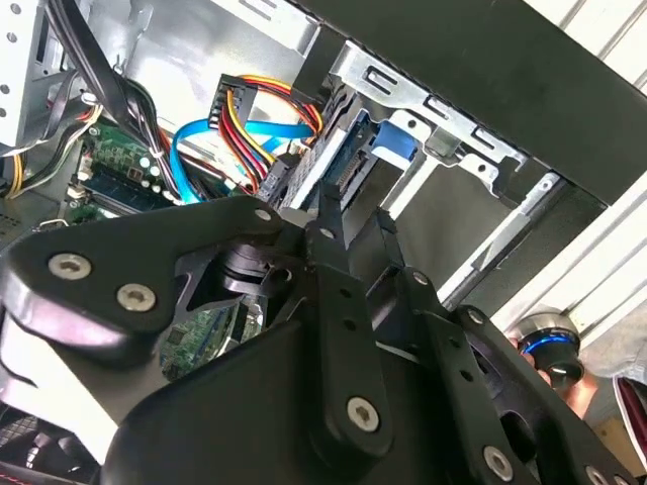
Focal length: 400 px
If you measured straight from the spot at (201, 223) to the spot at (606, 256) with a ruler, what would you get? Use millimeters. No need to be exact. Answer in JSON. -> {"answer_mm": 413}
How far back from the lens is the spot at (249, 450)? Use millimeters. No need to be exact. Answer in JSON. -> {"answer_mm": 57}
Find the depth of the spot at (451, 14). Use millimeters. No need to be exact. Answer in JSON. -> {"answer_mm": 124}
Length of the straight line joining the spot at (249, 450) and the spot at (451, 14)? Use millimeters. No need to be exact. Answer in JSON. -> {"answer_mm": 131}
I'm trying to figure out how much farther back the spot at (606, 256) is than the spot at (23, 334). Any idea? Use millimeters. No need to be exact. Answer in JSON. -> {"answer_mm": 315}
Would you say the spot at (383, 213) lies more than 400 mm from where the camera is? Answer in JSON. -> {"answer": false}
